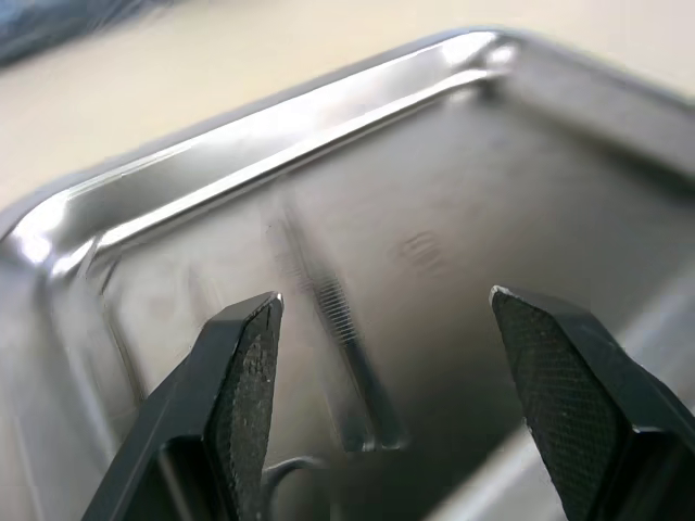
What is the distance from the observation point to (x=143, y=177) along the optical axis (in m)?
0.176

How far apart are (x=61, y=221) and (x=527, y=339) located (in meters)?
0.168

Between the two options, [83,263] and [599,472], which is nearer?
[599,472]

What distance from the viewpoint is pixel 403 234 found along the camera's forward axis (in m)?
0.175

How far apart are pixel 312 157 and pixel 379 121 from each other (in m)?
0.044

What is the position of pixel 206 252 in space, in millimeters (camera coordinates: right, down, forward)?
(-56, -3, 168)

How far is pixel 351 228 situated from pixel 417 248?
0.097ft

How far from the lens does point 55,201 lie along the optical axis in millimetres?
164

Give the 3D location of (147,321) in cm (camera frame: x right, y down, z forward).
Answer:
(-6.6, 2.0, 13.9)

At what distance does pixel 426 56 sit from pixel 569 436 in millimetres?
212

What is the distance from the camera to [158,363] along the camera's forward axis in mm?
129

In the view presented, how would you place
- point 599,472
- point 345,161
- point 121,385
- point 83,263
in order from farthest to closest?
point 345,161, point 83,263, point 121,385, point 599,472

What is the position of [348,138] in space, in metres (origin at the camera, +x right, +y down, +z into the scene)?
(0.000, -0.062, 0.219)

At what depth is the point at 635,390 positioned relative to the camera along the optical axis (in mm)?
57

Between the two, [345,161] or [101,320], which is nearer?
[101,320]

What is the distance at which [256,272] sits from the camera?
0.537 feet

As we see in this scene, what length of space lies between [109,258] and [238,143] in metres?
0.074

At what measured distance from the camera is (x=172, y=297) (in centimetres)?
14.7

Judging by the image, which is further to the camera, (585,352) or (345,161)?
(345,161)

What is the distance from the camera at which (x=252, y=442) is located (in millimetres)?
68

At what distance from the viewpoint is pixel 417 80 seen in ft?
0.757

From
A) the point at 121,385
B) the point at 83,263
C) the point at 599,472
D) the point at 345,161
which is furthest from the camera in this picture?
the point at 345,161

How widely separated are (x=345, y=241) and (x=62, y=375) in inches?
4.36
